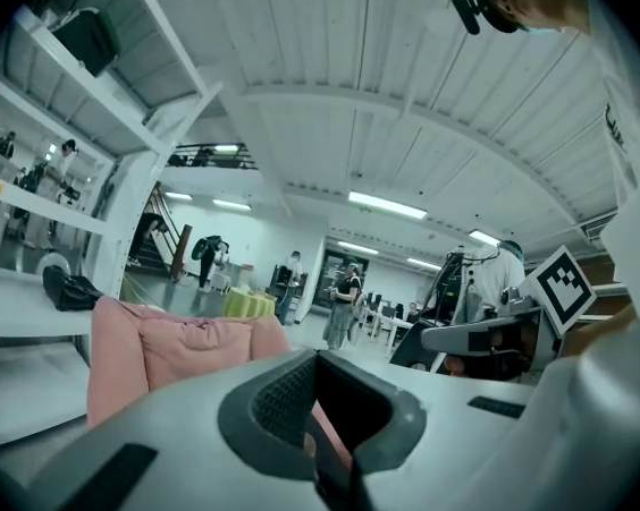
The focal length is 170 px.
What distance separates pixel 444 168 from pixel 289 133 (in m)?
2.075

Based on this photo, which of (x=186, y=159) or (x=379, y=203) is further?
(x=186, y=159)

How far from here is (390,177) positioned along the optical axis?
7.843 feet

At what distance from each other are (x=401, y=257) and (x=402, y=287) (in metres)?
0.852

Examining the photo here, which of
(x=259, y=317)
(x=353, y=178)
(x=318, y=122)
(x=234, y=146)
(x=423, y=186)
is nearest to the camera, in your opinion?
(x=259, y=317)

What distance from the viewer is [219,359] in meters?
0.412

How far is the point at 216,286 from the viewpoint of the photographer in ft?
11.192

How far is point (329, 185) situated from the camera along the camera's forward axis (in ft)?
10.003

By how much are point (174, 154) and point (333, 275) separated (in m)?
6.272

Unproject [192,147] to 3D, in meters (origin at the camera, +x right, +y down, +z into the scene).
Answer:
(-3.820, -3.348, 4.016)

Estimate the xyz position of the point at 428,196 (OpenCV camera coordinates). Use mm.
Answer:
(1770, -983, 2500)

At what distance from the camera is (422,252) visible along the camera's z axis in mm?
4476

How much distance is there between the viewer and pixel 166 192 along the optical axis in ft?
13.040

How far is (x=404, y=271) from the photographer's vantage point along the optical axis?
4.652 meters

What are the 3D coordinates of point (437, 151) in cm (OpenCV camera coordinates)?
(138.6, -125.1, 165.3)

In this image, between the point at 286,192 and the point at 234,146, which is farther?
the point at 234,146

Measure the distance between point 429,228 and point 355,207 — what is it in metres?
1.545

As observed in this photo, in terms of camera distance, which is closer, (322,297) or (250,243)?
(250,243)

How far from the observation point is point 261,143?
85.04 inches

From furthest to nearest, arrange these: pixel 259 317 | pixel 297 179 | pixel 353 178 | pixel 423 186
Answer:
pixel 297 179, pixel 353 178, pixel 423 186, pixel 259 317

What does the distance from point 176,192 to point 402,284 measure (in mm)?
7250

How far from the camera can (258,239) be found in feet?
13.576

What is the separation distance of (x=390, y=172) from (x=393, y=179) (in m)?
0.160
